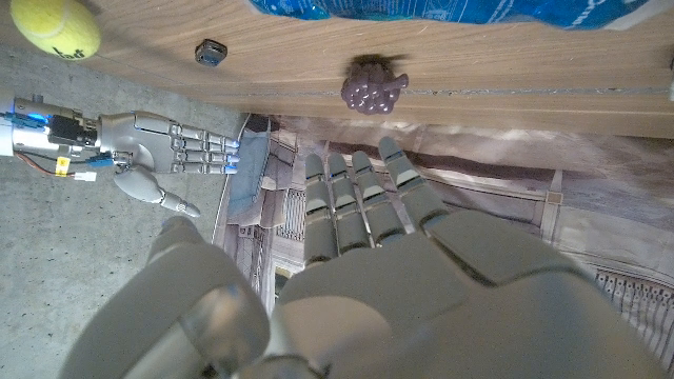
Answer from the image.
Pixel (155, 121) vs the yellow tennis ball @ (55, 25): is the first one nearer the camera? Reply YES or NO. NO
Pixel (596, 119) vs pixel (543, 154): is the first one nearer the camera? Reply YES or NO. YES
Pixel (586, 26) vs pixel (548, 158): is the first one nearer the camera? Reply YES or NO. YES
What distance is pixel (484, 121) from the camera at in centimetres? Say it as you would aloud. fifty-one centimetres
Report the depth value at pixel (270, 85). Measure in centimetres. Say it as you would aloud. fifty-three centimetres
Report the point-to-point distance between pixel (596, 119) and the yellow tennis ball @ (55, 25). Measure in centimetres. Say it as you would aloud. seventy-five centimetres
